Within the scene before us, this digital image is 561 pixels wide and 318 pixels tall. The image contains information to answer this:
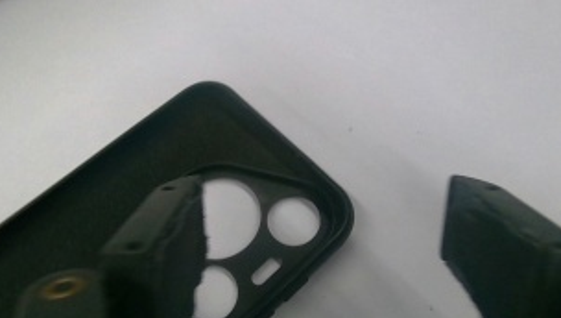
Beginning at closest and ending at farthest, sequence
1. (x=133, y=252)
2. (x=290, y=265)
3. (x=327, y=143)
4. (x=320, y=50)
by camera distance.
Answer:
1. (x=133, y=252)
2. (x=290, y=265)
3. (x=327, y=143)
4. (x=320, y=50)

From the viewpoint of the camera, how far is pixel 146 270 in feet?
0.210

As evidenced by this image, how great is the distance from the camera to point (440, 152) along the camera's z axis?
5.80 inches

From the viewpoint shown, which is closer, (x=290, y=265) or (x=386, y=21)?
(x=290, y=265)

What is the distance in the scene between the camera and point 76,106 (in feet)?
0.527

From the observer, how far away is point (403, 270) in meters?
0.128

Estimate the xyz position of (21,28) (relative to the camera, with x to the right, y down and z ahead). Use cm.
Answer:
(-11.4, -5.7, 18.1)

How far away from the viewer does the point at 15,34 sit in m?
0.179

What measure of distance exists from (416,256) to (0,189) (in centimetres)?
14.7

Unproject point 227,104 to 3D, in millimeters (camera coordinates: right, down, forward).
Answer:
(-20, -21, 158)

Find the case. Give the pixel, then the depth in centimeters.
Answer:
[82, 224], 13.6 centimeters

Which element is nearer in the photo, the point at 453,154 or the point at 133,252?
the point at 133,252

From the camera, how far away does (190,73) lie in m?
0.167

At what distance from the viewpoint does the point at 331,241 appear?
0.132 metres

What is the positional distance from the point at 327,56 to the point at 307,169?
0.054 metres

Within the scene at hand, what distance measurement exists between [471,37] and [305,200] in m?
0.104

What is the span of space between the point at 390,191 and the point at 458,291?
3.9 centimetres

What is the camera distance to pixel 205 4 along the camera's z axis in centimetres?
18.5
